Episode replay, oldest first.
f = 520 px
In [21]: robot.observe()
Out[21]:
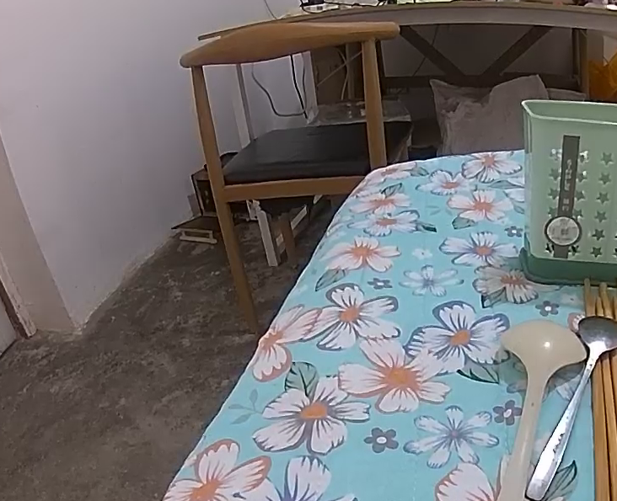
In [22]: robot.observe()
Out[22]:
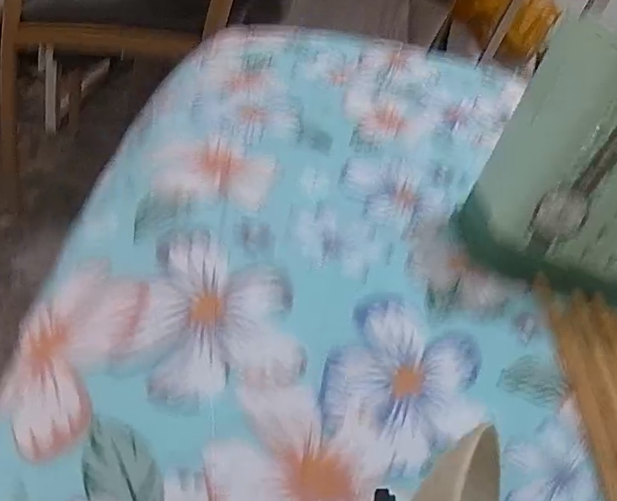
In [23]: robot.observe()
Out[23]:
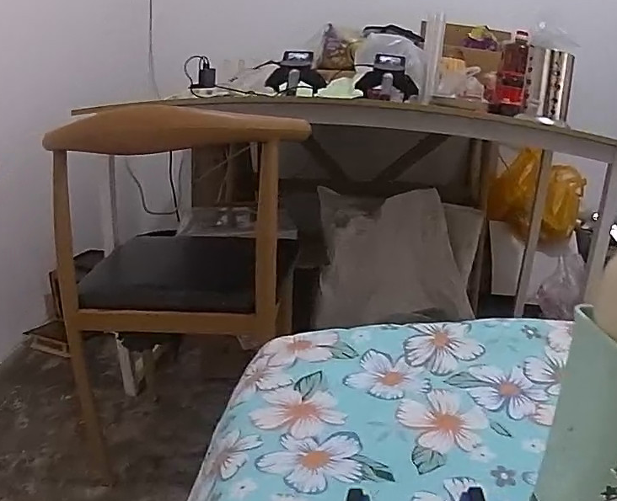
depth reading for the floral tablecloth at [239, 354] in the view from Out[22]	16.7cm.
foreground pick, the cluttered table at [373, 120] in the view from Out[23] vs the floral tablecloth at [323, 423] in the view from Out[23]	The floral tablecloth.
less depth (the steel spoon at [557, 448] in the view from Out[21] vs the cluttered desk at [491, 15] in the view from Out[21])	The steel spoon.
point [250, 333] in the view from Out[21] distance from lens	126.1cm.
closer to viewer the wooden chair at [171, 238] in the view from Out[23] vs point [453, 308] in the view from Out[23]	The wooden chair at [171, 238] in the view from Out[23].
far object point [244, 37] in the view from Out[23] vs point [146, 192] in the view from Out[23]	Point [244, 37] in the view from Out[23].
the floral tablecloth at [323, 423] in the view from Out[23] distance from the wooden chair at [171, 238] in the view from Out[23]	84.0cm.
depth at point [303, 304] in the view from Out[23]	143.7cm.
